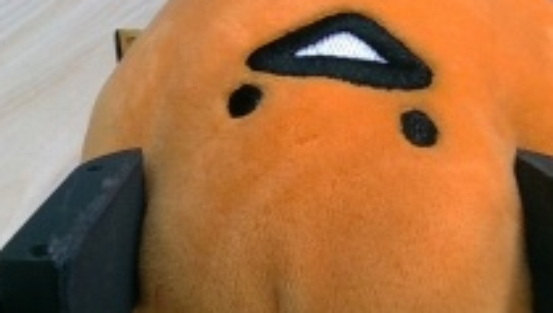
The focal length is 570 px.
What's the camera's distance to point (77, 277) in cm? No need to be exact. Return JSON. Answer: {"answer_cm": 6}
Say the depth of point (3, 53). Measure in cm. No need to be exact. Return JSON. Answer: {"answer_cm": 22}
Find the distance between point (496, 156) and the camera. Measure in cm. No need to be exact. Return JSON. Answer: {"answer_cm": 8}
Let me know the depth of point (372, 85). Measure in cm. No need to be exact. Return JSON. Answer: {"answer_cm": 8}
